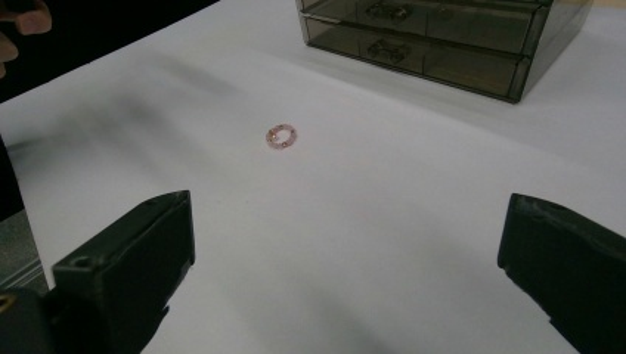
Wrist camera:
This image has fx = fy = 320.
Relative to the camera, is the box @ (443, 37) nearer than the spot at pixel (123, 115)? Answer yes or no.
Yes

